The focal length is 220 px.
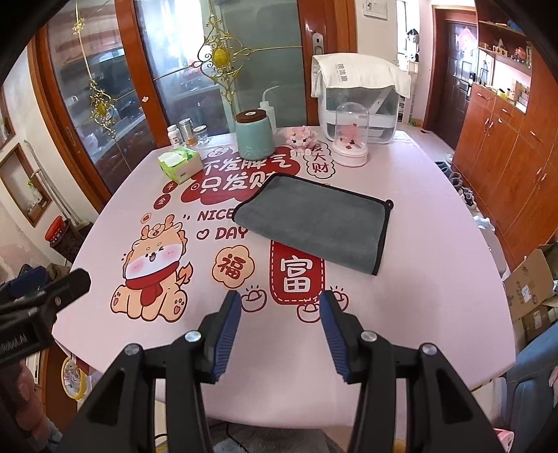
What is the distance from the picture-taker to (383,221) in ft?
1.29

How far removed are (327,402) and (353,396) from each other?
38 mm

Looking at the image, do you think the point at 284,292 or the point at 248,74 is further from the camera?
the point at 248,74

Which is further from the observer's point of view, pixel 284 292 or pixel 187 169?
pixel 187 169

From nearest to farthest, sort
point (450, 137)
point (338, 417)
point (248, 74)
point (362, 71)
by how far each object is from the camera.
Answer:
point (338, 417) < point (362, 71) < point (248, 74) < point (450, 137)

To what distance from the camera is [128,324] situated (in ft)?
1.04

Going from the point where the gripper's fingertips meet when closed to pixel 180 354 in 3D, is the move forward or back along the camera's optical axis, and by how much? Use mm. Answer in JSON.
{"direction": "back", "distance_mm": 64}

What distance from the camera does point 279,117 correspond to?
0.77m

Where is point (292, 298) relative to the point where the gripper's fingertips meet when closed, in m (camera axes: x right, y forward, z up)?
(0.019, 0.204, -0.058)

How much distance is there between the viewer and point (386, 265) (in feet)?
1.14

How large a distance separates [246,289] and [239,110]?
73.2 centimetres

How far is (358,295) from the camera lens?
32.2cm

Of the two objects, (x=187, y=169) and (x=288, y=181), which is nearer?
(x=288, y=181)

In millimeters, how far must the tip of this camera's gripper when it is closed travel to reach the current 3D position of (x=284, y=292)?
218

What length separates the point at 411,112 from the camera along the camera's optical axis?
2313 millimetres

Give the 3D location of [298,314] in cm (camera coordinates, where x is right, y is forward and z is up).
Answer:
(2.9, 31.5, -11.6)

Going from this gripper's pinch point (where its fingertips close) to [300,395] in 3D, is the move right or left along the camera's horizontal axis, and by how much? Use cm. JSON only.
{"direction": "right", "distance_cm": 2.7}

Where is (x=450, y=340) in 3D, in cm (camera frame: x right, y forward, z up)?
(28.5, 24.1, -16.8)

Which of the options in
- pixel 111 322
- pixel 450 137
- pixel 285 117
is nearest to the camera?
pixel 111 322

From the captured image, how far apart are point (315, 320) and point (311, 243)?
134 mm

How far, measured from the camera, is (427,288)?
30.7 centimetres

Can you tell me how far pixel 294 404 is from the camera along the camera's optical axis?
0.23 m

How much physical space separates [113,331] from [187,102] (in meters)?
0.85

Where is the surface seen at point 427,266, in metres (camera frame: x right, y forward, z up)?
(0.280, 0.332, -0.051)

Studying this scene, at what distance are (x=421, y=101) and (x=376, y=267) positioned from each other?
10.892 ft

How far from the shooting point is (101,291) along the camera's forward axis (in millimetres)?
368

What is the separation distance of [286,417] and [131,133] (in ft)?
6.97
